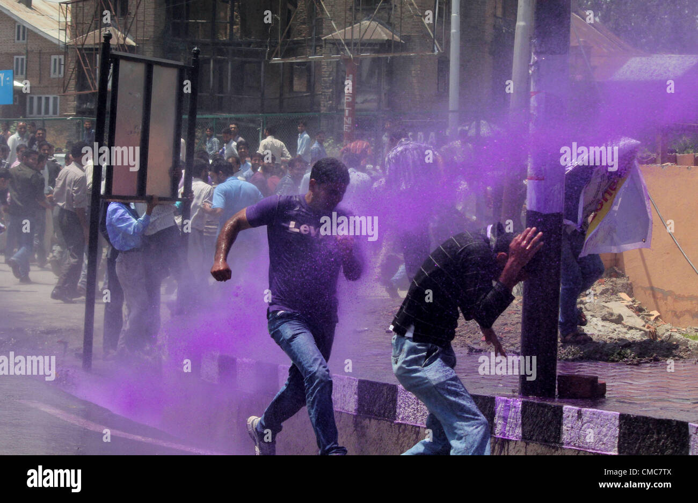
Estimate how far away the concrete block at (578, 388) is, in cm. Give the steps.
Edges: (557, 386), (606, 386)
True size ≈ 30.5 cm
Size in the image = 606 - 557 = 49 px
Focal length ≈ 830 px
Depth = focal length * true size / size in the image = 830 * 30.5 / 49 = 516.6 cm
